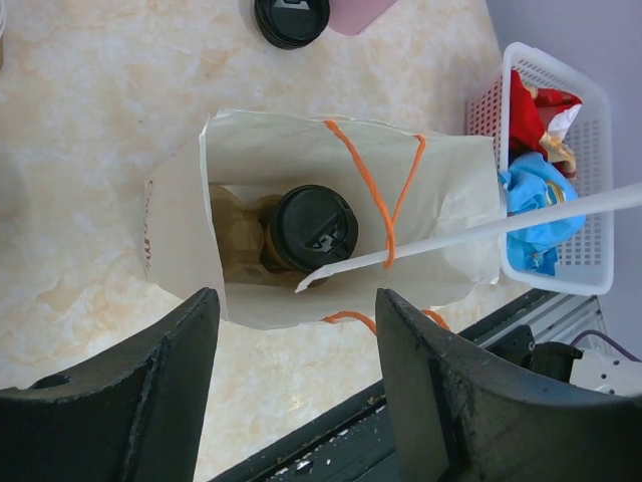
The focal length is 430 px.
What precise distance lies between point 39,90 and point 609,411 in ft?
1.68

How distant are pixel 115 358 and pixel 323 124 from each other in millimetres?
216

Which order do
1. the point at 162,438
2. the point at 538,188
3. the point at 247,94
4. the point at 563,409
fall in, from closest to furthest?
1. the point at 563,409
2. the point at 162,438
3. the point at 247,94
4. the point at 538,188

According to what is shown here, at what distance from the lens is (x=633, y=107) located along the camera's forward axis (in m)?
0.72

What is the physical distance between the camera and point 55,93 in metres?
0.42

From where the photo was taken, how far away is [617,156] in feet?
2.49

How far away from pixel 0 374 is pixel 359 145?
15.05 inches

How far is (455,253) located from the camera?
352mm

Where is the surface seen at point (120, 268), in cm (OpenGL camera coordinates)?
(-21.0, -2.9, -44.1)

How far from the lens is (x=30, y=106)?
41.1 cm

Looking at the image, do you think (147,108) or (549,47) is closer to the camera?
(147,108)

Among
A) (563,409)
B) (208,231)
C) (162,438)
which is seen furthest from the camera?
(208,231)

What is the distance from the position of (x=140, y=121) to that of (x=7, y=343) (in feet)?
0.85

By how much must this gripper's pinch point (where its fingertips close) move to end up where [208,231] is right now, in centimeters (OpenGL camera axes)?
(-5.2, 2.4, -7.9)

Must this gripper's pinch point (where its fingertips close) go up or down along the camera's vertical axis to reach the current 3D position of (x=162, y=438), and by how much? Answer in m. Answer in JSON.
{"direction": "down", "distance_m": 0.020}

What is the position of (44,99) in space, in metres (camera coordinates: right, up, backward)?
(-0.279, 0.142, -0.418)

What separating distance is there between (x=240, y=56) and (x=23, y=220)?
0.31 m

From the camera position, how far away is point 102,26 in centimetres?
45.2

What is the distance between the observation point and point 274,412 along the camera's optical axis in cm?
51.4

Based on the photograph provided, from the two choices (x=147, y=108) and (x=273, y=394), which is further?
(x=273, y=394)

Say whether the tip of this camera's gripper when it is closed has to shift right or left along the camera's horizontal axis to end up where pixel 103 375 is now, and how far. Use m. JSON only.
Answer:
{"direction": "left", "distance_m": 0.029}

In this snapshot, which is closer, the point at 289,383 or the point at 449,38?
the point at 289,383

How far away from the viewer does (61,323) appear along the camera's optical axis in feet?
1.34

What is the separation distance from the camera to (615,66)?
2.367 feet

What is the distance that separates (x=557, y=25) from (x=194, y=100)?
658 millimetres

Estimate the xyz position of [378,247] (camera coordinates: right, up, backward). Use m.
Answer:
(0.056, -0.006, -0.430)

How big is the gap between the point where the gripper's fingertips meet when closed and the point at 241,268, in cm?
32.4
